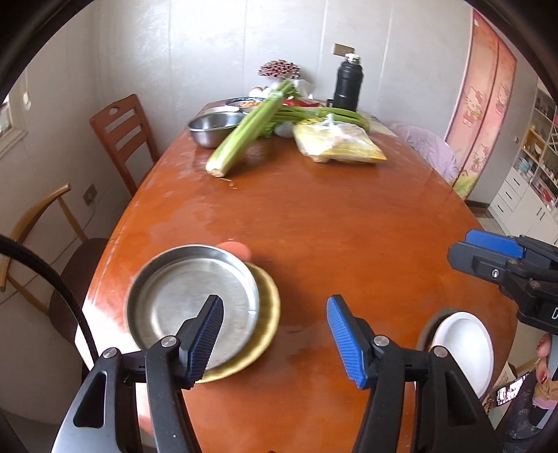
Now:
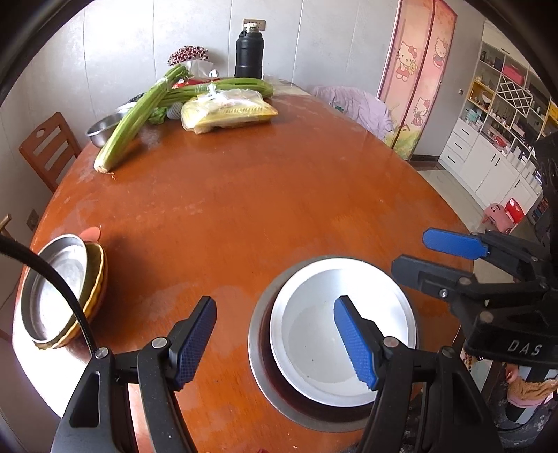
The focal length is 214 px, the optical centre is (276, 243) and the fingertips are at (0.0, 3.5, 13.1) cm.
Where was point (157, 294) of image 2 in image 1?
[318, 324]
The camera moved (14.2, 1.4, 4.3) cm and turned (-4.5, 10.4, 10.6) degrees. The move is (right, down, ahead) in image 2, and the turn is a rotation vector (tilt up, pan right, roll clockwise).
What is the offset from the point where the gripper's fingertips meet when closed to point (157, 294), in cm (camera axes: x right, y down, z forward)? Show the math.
Same point in image 1: (318, 324)
Lens distortion: too large to triangulate
Depth by eye ≈ 19.3 cm
Right of the camera ≈ -12.4 cm
Down from the camera ≈ 5.3 cm
Offset = (right, down, depth) - fingertips = (-12.4, 5.3, 19.3) - (0.0, 3.5, 13.1) = (-12.4, 1.8, 6.2) cm
If I closed now, would that point be between the fingertips? no
